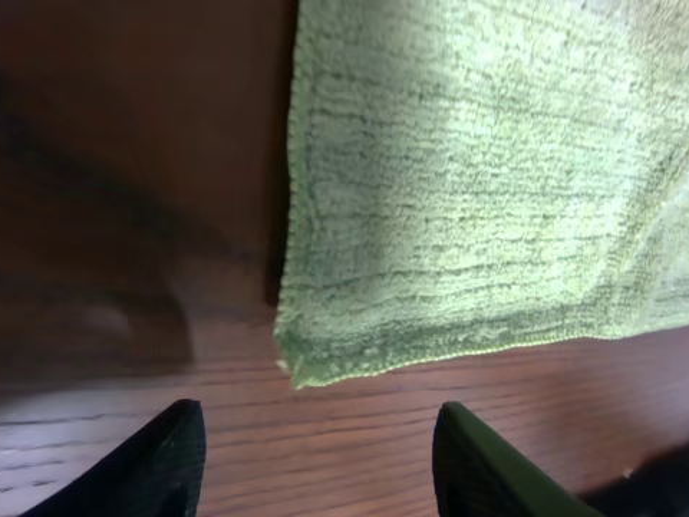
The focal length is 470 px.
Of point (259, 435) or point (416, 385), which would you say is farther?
point (416, 385)

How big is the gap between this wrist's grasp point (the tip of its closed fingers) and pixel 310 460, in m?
0.05

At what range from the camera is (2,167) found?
0.236 ft

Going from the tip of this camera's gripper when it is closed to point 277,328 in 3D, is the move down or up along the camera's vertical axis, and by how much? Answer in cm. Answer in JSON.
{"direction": "up", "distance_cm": 1.8}

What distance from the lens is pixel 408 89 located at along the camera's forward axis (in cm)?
11.0

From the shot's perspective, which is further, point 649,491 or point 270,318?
point 649,491

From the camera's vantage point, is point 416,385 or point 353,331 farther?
point 416,385

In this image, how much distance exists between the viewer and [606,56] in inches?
5.75

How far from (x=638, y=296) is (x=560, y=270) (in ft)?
0.18

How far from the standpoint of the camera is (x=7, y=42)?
67mm

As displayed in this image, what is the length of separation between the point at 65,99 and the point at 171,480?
6.5 cm

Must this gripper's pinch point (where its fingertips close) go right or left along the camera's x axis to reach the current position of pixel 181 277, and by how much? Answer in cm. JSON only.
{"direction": "left", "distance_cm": 2.7}

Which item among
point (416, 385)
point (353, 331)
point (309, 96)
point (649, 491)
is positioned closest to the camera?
point (309, 96)

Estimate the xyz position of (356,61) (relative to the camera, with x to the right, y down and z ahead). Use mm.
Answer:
(2, -43, 101)

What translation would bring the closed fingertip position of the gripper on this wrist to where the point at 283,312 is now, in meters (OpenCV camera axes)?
(-0.007, -0.022, 0.011)

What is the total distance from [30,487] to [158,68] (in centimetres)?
8.9

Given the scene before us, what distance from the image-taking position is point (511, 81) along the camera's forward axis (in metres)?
0.13

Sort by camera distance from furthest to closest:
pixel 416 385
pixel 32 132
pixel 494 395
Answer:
pixel 494 395 > pixel 416 385 > pixel 32 132

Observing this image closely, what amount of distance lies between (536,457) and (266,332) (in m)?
0.17

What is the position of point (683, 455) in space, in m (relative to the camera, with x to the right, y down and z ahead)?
(0.258, 0.150, 0.368)

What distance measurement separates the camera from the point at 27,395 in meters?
0.09

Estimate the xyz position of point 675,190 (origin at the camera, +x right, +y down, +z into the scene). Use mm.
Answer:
(128, -26, 188)

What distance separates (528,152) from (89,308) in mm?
124

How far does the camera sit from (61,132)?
0.07m

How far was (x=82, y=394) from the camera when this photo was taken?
0.303 feet

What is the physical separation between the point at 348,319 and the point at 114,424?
5.9 cm

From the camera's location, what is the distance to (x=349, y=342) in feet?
0.39
